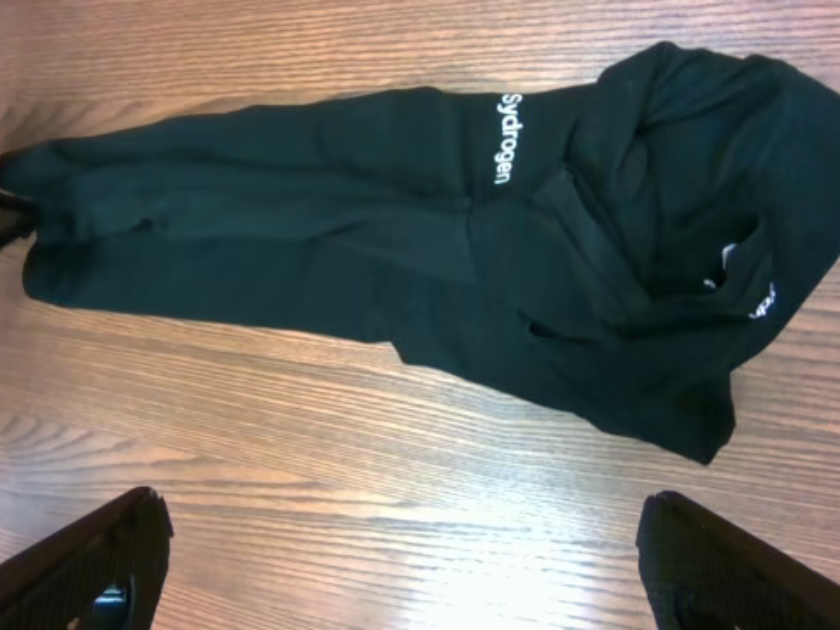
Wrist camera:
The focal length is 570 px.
Input: For the black cloth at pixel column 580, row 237, what's the left/right correction for the gripper?
Output: 84 mm right
